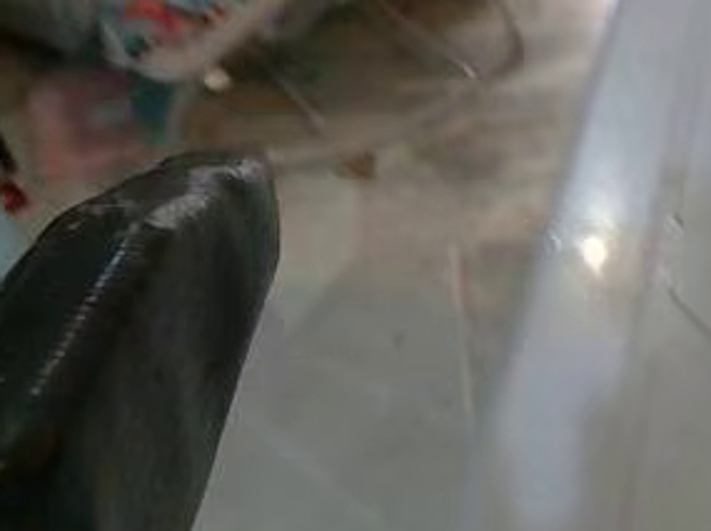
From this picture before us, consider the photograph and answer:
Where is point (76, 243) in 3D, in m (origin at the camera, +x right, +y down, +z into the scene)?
(-0.020, -0.002, 0.079)

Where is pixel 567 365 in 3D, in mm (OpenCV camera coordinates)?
(46, 22, 219)

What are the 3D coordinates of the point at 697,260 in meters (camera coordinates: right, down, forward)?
(0.083, -0.001, 0.238)

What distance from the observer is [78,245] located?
0.078 metres

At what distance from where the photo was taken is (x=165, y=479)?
0.269 ft

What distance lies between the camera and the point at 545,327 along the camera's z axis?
22.8 centimetres

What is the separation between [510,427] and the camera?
20.9cm

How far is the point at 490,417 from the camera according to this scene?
210 mm

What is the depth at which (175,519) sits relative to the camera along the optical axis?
3.37 inches

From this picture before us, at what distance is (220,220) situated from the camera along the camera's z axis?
0.089 meters

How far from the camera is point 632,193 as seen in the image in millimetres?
259

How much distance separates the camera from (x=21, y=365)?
69 mm
